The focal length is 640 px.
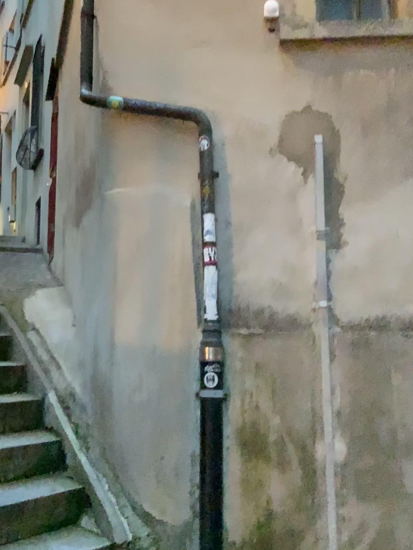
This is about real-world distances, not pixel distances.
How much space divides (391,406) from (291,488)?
1.98ft

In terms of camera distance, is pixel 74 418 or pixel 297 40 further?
pixel 74 418

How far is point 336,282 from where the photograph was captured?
3.24m

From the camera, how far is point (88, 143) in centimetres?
368

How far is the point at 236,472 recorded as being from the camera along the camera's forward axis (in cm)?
307

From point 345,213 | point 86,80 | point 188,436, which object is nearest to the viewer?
point 188,436

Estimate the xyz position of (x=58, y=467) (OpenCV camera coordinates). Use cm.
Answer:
(-79, 103, 345)

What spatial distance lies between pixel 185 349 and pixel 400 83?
1791mm

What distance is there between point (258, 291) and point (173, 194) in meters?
0.68

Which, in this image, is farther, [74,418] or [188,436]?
[74,418]

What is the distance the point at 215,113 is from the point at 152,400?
1548 mm

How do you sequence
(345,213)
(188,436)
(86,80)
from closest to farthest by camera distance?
(188,436) → (345,213) → (86,80)

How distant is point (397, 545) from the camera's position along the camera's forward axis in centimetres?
298

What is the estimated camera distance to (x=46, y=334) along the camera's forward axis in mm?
4324

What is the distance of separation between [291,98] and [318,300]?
110 cm

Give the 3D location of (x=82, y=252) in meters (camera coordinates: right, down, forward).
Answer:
(-0.71, -0.13, 3.65)

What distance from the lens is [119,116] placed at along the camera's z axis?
3519 millimetres

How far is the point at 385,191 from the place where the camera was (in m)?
3.34

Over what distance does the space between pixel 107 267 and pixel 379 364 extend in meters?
1.47

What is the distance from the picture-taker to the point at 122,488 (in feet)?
10.8

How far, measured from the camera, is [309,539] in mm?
2996

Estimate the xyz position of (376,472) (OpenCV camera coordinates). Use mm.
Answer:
(781, 912, 3042)

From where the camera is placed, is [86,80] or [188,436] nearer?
[188,436]
